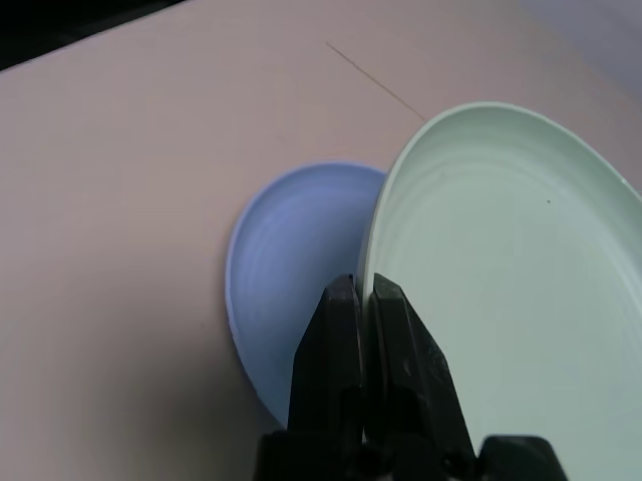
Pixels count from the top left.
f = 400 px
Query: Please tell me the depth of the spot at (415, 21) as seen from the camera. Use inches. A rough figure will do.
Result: 21 inches
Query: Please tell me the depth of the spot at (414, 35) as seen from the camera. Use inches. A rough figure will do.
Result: 20 inches
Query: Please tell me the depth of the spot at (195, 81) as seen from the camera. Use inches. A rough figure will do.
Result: 11 inches
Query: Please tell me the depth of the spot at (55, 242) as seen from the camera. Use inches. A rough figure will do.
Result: 7 inches
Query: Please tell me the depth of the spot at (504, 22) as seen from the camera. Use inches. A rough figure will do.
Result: 28 inches
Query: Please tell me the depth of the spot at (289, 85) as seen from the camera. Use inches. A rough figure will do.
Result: 13 inches
